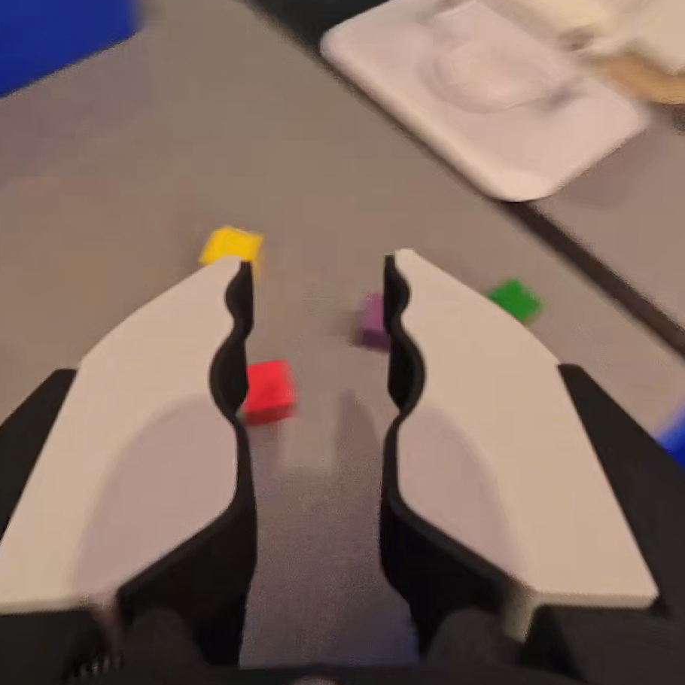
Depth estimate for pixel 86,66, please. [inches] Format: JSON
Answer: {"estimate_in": 17.4}
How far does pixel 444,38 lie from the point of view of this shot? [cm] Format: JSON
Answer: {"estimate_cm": 48.9}
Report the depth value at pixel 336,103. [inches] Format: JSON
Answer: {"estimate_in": 17.8}
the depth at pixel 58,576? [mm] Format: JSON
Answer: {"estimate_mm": 66}
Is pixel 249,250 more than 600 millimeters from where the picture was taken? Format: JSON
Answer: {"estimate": false}
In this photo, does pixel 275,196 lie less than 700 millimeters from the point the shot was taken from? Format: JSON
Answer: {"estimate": true}
